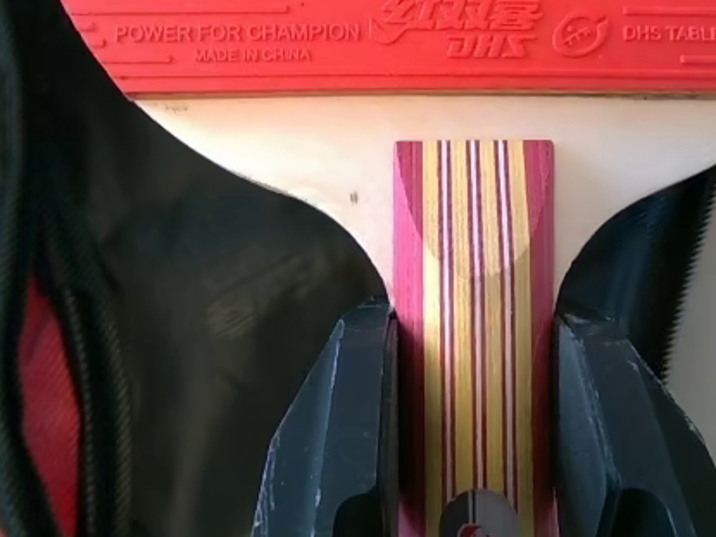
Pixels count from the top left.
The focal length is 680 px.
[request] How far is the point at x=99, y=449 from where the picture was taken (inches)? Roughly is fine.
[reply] 6 inches
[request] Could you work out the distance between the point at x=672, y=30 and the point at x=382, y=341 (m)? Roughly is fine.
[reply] 0.07 meters
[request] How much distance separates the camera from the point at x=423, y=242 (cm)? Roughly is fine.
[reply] 11 centimeters
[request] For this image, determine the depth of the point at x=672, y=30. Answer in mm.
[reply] 102 millimeters
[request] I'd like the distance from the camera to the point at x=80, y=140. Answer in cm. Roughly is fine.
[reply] 16 centimeters
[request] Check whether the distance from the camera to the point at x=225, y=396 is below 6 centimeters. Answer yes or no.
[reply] No
